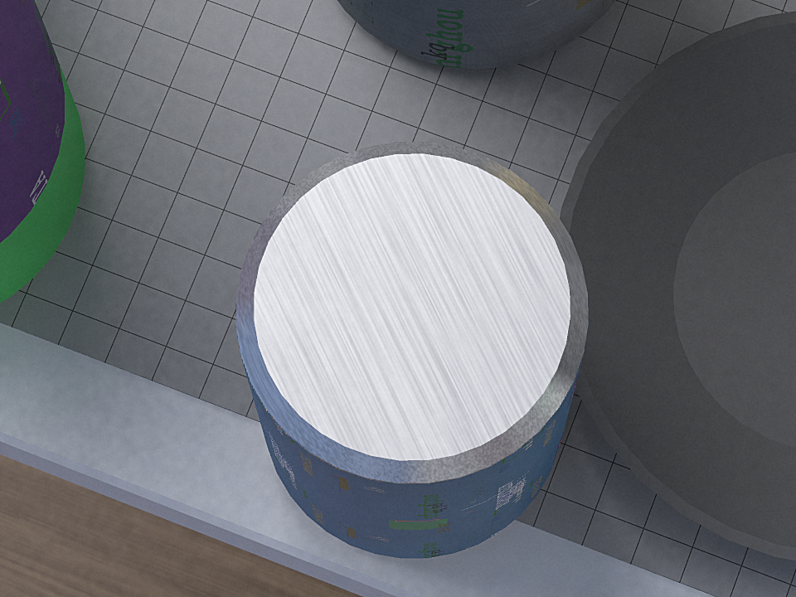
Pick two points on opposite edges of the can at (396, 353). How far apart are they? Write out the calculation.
Physical size ~ 7.3 cm
Endpoints: (253, 396), (587, 298)
Apparent size = sqrt((587 - 253)**2 + (396 - 298)**2) = 348 px
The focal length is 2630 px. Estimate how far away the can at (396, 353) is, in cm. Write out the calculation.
Depth = focal length * physical size / apparent size = 2630 * 7.3 / 348 = 55.2 cm
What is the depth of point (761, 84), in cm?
65.9
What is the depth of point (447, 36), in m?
0.648
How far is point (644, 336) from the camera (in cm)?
64.9
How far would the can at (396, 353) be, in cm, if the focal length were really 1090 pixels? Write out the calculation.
Depth = focal length * physical size / apparent size = 1090 * 7.3 / 348 = 22.9 cm
